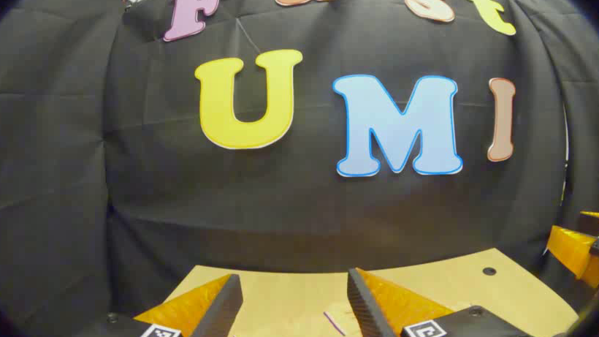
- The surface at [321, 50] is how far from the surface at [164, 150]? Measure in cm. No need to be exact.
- 71 cm
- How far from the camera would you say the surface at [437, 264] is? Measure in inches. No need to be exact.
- 27 in
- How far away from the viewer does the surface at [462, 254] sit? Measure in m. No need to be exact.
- 0.68 m
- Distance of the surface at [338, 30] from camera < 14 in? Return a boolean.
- false
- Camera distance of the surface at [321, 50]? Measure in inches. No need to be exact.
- 29 in
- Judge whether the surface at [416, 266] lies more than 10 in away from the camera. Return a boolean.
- true
